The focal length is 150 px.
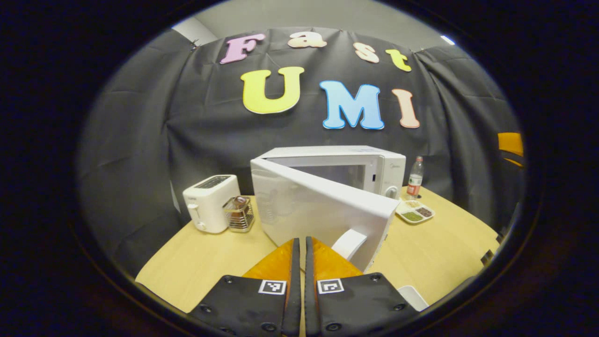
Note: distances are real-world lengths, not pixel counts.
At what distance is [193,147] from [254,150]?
1.210 feet

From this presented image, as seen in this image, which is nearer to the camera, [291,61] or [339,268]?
[339,268]

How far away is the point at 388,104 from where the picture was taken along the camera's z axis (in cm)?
70.9

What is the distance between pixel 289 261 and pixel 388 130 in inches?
35.55

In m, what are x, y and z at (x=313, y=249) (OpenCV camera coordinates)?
(0.011, 0.078, 0.115)

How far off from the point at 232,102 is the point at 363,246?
32.90 inches

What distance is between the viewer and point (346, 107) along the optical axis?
70.7 cm

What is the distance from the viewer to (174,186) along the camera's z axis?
2.255ft

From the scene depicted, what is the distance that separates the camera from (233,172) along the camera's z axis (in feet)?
2.379

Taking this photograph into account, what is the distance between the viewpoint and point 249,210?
0.500m

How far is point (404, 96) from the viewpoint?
69.6 cm

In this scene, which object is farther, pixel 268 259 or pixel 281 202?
pixel 281 202

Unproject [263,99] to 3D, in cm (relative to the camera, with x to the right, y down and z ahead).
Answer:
(-18.9, -41.6, 66.6)

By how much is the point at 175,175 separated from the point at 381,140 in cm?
126.0

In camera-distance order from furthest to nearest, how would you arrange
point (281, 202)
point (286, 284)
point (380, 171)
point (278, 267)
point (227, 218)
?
point (227, 218) → point (380, 171) → point (281, 202) → point (278, 267) → point (286, 284)

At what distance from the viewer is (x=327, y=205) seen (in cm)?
15.4

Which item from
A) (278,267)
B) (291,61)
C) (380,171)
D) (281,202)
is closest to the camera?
(278,267)

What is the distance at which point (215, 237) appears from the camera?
1.320 feet

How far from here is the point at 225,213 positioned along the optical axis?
0.443 m

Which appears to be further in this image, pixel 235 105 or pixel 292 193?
pixel 235 105

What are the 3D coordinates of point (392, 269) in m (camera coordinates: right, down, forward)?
(0.227, 0.276, 0.237)

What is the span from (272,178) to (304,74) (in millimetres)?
741

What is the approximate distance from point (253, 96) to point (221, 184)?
530 mm
